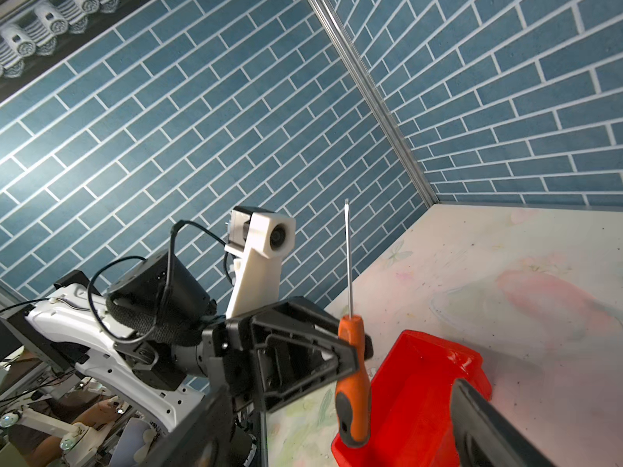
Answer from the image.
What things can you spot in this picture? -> I can see a robot arm with a black gripper and a small camera, an orange-handled screwdriver, a red container, black cables, a pale stained tabletop and blue tiled walls.
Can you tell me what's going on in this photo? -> A robot arm is holding a screwdriver upright in its gripper above a red container on a stained table, with blue tiled walls behind.
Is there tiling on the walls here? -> Yes, the walls are covered in blue tiles with pale grout lines.
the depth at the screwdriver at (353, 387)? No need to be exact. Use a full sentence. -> In camera coordinates, the screwdriver at (353, 387) has a depth of 0.17 m.
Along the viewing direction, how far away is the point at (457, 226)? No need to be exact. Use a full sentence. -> The picture puts the point at (457, 226) at a depth of 0.64 m.
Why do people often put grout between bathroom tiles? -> To fill the gaps and help keep water out.
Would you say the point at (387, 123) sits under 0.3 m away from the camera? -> No.
